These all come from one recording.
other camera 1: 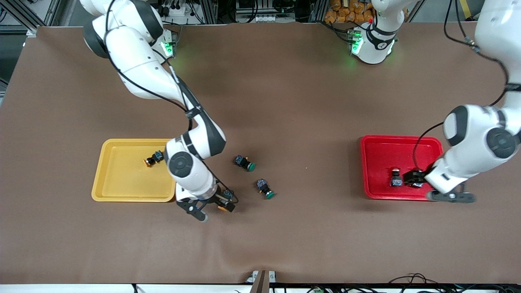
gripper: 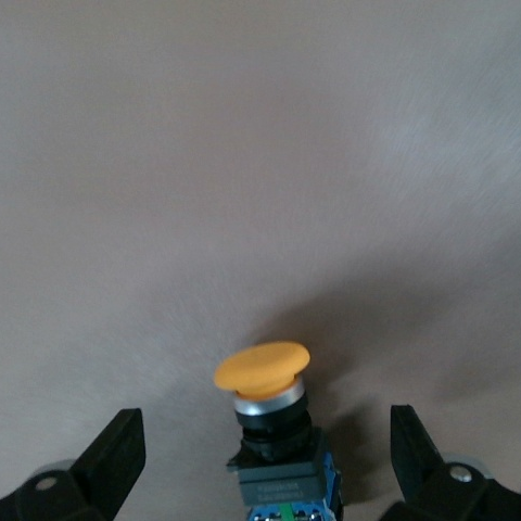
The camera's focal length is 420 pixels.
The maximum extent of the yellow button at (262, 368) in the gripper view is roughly four centimetres.
